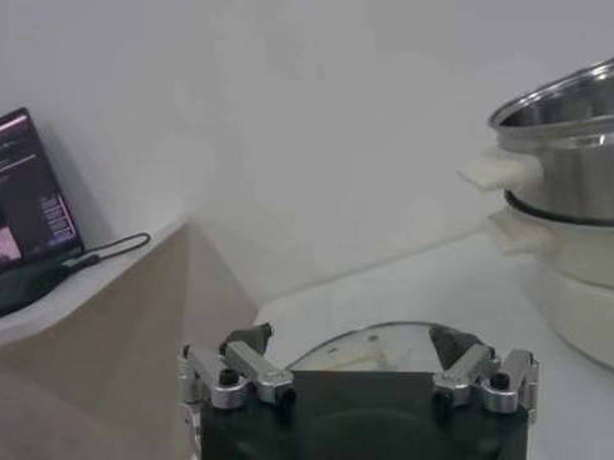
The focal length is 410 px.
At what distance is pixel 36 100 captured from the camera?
723mm

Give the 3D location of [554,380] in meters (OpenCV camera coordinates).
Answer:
(0.221, 0.134, 0.348)

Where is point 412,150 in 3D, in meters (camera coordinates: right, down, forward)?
(0.171, -0.128, 0.655)

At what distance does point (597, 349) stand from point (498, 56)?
17.87 inches

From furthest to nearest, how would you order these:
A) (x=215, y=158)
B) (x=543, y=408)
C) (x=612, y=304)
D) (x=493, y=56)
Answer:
(x=215, y=158) → (x=493, y=56) → (x=543, y=408) → (x=612, y=304)

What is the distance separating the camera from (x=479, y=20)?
589 millimetres

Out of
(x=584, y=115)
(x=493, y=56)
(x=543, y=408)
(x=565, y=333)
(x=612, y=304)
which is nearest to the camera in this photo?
(x=612, y=304)

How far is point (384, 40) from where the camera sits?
615 mm

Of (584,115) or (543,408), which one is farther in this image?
(584,115)

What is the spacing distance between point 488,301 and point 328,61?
0.423 meters

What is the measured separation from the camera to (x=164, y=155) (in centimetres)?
71.9

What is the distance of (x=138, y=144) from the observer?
0.719 metres

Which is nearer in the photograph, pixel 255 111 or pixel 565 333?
pixel 565 333

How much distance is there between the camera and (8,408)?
945mm

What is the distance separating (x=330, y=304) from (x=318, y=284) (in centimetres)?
9.0

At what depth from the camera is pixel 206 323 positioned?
0.807m

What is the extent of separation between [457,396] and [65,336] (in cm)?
91.3

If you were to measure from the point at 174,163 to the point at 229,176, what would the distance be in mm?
97

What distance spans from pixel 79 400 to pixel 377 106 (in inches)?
33.96

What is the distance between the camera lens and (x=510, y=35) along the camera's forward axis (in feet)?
1.928

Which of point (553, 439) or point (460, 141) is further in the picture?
point (460, 141)

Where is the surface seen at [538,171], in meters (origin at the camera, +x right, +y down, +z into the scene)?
(0.175, -0.044, 0.297)

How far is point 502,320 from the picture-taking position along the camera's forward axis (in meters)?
0.449
